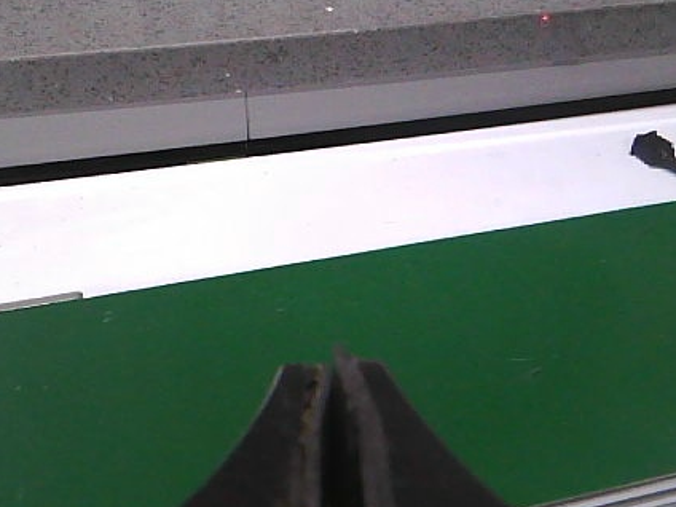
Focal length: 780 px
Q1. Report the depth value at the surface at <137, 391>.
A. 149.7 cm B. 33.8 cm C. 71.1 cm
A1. B

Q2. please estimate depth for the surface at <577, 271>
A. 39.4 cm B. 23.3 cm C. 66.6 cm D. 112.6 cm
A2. A

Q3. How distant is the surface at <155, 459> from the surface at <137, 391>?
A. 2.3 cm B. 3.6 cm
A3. B

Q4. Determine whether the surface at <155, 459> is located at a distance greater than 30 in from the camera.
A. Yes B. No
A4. B

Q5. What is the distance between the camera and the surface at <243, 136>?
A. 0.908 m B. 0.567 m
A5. B

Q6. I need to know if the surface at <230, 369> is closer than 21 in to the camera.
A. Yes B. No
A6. A

